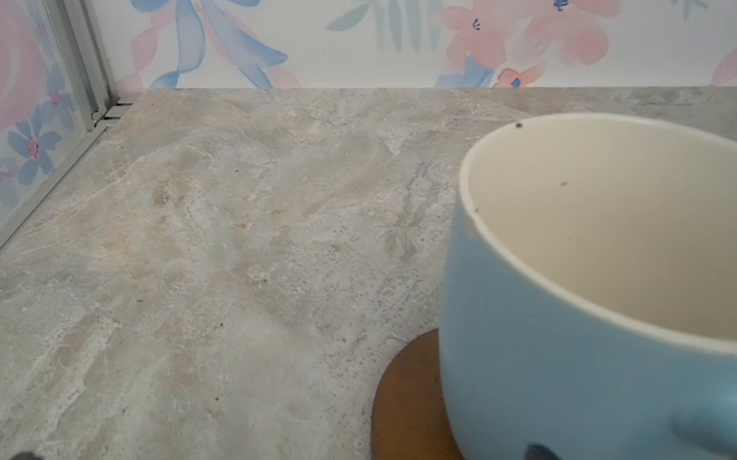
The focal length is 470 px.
<question>The spot at pixel (329, 254) and the spot at pixel (488, 200): which of them is farther from the lens?</question>
<answer>spot at pixel (329, 254)</answer>
<question>The spot at pixel (376, 397) and the spot at pixel (430, 152): which of them is farther from the lens?</question>
<answer>spot at pixel (430, 152)</answer>
<question>The spot at pixel (573, 339) and the spot at pixel (307, 378): which of them is farther from the lens?</question>
<answer>spot at pixel (307, 378)</answer>
<question>how far apart the spot at pixel (488, 200) and the spot at pixel (307, 378)
Report lengths in centimeters. Leave out the unit.</question>
<answer>11.6</answer>
<question>From where this photo was taken, how far away is the spot at pixel (308, 342) in centimeters? Leave out the unit.</question>
<answer>23.2</answer>
<question>Distance, the spot at pixel (329, 254) to the spot at pixel (430, 152) in centimeters? Leave out the unit.</question>
<answer>12.8</answer>
